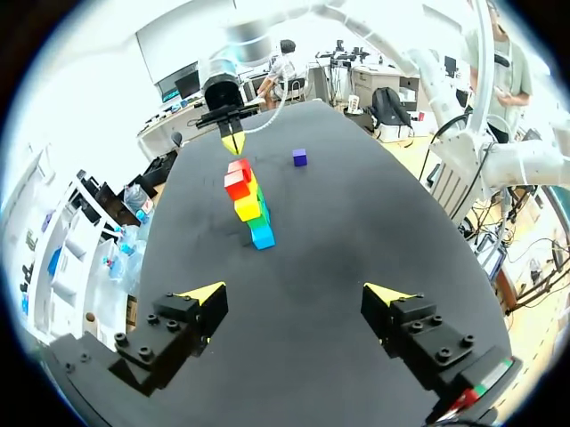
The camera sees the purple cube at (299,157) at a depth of 0.424 m.
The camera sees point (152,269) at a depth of 0.326 m.
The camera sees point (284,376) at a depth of 0.184 m.
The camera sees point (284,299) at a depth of 0.259 m.
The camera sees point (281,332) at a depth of 0.227 m.
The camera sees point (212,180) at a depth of 0.483 m.
